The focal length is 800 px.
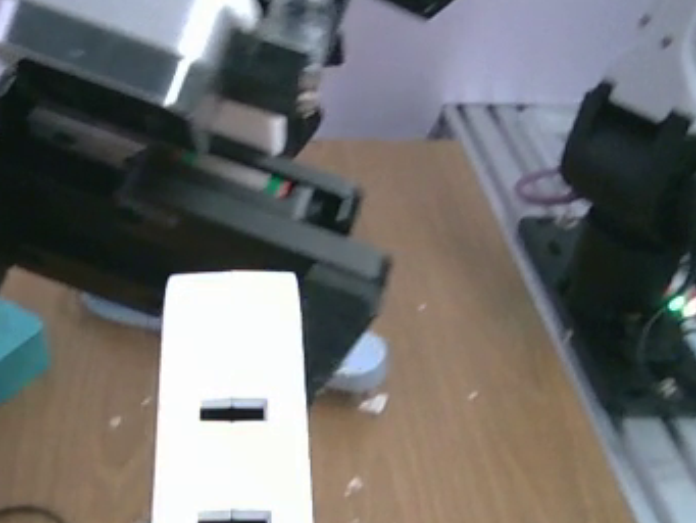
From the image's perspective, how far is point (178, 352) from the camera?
8.8cm

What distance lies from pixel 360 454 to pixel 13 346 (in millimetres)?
203

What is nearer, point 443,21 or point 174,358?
point 174,358

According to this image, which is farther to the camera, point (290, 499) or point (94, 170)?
point (94, 170)

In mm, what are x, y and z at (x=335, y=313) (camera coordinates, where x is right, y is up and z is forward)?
(-3, -13, 194)

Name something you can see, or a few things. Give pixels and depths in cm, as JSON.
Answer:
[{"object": "plug", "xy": [231, 489], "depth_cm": 7.8}]

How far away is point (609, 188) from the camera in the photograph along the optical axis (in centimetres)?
48.0

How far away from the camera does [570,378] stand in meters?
0.505

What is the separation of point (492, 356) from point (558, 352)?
0.043 meters

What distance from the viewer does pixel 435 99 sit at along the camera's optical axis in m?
0.801

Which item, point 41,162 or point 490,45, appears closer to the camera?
point 41,162

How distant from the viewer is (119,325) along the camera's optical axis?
0.498m

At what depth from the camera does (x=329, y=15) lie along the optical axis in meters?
0.161

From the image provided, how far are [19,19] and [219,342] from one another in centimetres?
8.5

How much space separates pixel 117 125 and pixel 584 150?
1.190 ft

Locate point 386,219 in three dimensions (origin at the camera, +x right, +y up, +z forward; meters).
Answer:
(0.028, 0.031, 0.632)

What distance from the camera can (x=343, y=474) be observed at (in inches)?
16.60

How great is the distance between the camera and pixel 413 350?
51.0 centimetres
